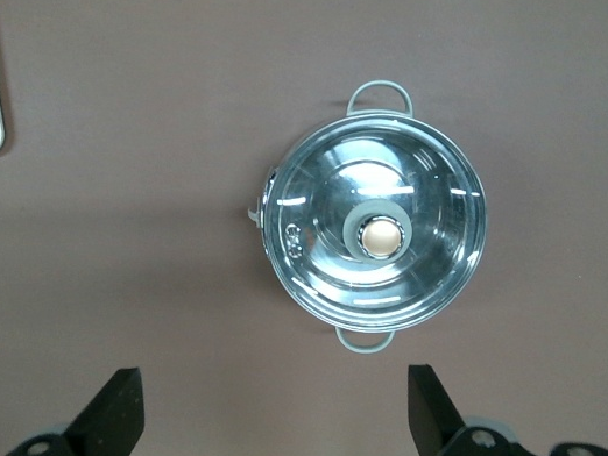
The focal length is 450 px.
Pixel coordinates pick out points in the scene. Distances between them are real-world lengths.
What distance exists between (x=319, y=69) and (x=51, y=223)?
1.406 ft

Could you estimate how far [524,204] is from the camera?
60.8 cm

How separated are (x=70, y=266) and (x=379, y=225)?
1.500ft

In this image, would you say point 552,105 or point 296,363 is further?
point 296,363

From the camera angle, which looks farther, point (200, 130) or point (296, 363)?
point (296, 363)

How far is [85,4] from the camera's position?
57.3 cm

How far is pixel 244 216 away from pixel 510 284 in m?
0.383

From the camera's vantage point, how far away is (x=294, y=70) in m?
0.582

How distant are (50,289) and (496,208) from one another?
2.094ft

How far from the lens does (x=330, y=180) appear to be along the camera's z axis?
57.2 cm

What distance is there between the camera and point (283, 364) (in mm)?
661

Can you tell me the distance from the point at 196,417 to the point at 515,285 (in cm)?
50.1

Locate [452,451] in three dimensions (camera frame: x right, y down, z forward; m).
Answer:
(0.033, 0.050, 0.103)

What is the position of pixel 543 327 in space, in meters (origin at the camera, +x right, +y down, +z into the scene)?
(0.340, 0.141, 0.641)

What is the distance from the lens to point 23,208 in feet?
2.057

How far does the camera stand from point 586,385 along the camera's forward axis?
25.81 inches

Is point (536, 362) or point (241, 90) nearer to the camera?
point (241, 90)

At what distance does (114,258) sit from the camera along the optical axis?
638mm

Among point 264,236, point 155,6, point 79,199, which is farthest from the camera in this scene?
point 79,199

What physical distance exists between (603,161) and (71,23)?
73.0 cm

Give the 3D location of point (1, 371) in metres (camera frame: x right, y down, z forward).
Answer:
(-0.449, 0.214, 0.674)

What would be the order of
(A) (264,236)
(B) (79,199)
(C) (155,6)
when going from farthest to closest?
(B) (79,199) > (C) (155,6) > (A) (264,236)

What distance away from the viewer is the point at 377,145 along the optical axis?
0.551 meters
